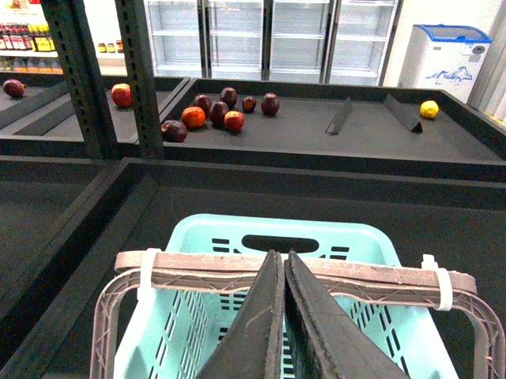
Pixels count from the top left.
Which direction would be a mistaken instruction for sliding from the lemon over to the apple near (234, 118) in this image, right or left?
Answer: right
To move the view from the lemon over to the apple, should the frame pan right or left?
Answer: left
